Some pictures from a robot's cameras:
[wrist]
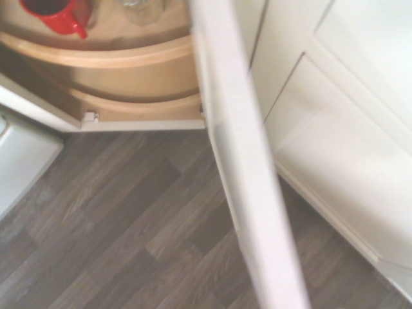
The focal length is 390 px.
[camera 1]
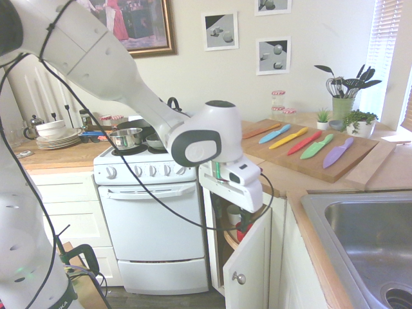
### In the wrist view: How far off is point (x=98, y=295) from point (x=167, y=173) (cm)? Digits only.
35.7

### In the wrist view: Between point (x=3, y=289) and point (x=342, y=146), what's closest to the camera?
point (x=342, y=146)

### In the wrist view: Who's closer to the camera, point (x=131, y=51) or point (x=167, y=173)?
point (x=131, y=51)

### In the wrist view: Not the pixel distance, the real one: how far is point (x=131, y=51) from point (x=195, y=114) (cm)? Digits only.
36.4

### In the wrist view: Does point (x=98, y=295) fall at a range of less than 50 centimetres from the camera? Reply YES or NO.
NO

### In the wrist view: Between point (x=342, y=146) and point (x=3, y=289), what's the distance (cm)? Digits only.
94.7

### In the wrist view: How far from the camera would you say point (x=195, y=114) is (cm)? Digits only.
94.6

